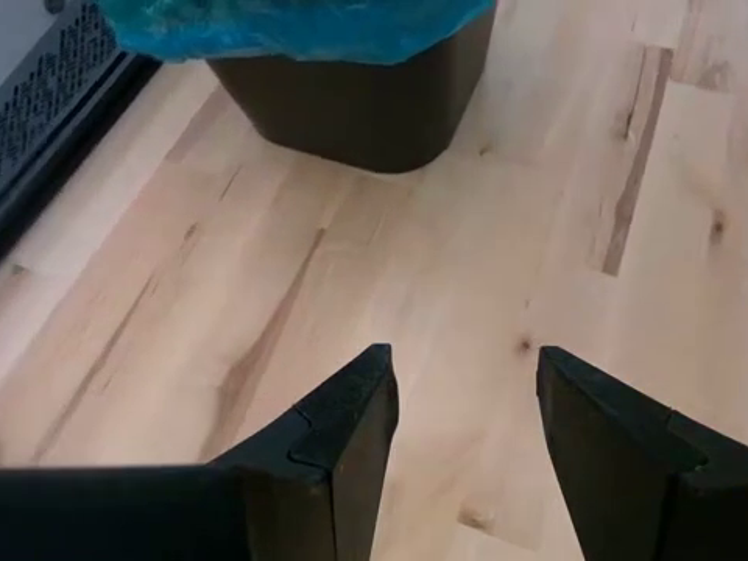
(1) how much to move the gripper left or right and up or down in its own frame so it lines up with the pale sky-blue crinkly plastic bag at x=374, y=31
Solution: left 3.0 cm, up 8.1 cm
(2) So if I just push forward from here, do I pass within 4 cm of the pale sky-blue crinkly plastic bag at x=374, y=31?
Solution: no
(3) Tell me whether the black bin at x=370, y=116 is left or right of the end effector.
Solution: left
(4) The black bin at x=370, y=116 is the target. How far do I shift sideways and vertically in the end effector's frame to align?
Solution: left 4.1 cm, up 4.8 cm
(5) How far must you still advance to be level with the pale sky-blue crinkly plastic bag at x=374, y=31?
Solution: 11.6 cm
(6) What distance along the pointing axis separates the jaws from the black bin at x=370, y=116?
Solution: 20.0 cm
